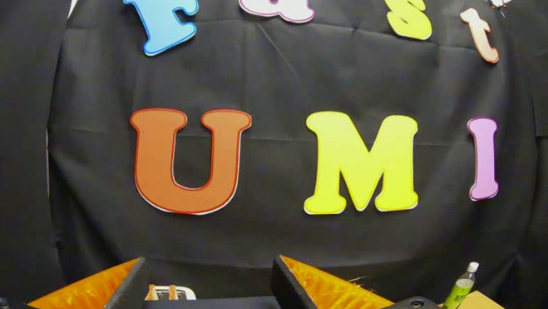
Estimate the distance that separates the surface at (194,264) and the surface at (168,261).
Answer: 66mm
What's the distance to the surface at (219,266) from the camera position?
Answer: 598mm
How far would I have to move to get from the surface at (175,263) to the surface at (43,24) in a straight line?
Answer: 830mm
